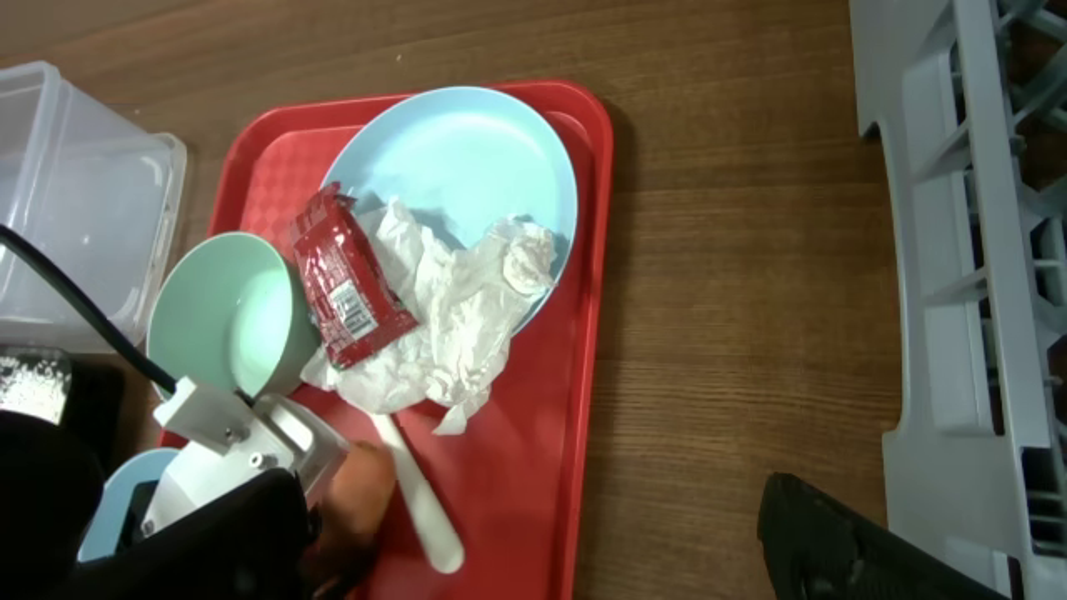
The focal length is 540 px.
How far away from the viewer does the red tray at (505, 469) sit? Tell me briefly.
Answer:
Depth: 302 mm.
In this picture, how far from the camera is the red wrapper at (364, 317)? Tell me briefly.
Answer:
Around 310 mm.
